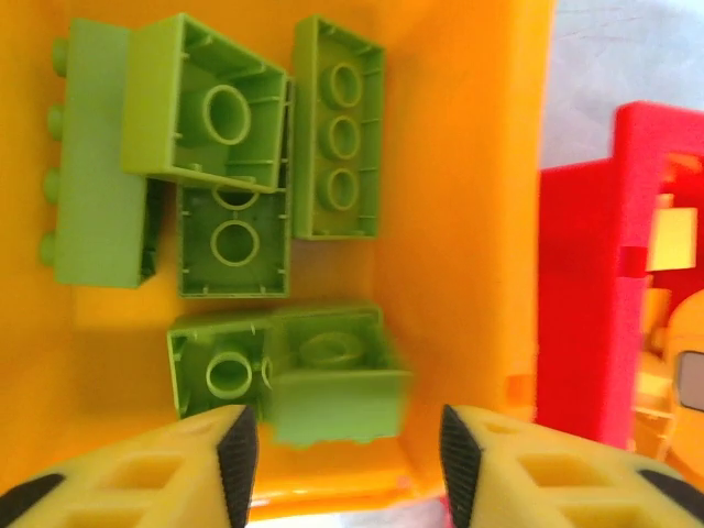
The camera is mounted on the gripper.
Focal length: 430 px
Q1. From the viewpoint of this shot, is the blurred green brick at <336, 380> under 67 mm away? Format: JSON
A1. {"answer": false}

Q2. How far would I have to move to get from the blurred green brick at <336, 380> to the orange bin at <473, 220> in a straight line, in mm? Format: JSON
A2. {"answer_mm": 52}

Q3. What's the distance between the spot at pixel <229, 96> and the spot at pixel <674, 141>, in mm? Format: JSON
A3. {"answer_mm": 101}

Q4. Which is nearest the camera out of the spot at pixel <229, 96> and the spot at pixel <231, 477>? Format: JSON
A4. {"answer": "spot at pixel <231, 477>"}

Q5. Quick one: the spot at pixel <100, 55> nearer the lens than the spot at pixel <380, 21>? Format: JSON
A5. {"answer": true}

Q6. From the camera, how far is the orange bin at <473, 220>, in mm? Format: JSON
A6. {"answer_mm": 97}

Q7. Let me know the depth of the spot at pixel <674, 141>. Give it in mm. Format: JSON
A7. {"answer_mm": 92}

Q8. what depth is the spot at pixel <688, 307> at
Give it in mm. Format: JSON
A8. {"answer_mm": 143}

